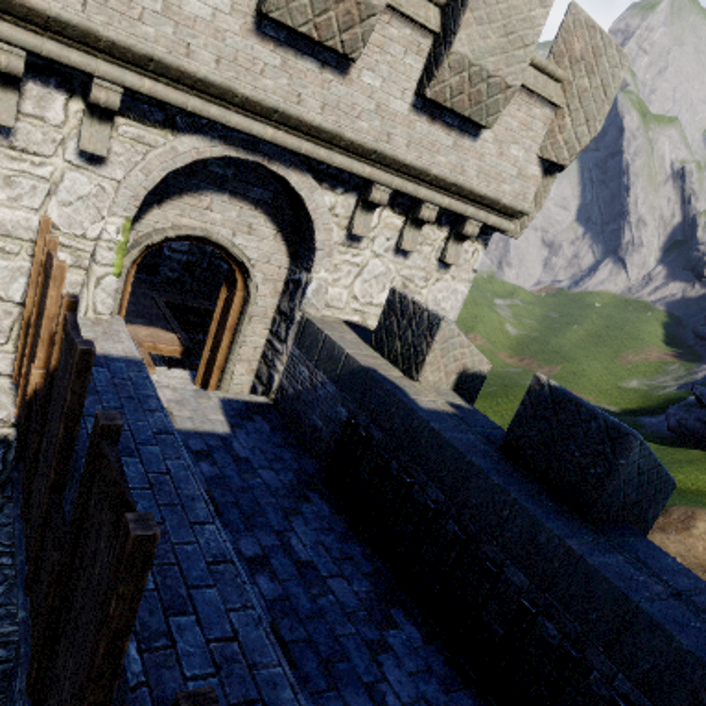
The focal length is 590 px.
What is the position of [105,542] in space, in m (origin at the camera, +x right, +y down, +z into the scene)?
(-1.26, 0.97, 2.95)

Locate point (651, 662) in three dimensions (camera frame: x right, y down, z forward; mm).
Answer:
(2257, 2348, 4388)

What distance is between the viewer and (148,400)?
6.30 m

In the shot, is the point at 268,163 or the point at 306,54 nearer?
the point at 306,54

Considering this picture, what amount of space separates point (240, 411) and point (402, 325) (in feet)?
9.76

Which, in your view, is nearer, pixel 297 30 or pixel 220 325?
pixel 297 30

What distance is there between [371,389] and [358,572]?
2356 millimetres

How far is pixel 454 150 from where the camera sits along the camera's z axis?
30.6 ft

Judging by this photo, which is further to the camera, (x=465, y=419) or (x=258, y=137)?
(x=258, y=137)

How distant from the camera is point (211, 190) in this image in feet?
29.5

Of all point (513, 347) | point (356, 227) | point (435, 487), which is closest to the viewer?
point (435, 487)

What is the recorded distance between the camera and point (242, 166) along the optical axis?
9064 millimetres

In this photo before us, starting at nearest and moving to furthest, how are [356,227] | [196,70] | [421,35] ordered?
[196,70] → [421,35] → [356,227]

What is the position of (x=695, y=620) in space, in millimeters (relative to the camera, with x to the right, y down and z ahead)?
(2698, 2111, 4590)

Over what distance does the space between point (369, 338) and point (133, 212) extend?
3925 millimetres

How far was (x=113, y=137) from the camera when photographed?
7.44 metres

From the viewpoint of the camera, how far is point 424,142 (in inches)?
355

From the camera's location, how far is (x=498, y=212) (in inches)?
409

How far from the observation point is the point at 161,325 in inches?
519

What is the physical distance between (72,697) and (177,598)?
84 cm

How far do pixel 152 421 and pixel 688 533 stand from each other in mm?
35653

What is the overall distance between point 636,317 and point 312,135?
265ft

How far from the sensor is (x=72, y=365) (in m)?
4.10
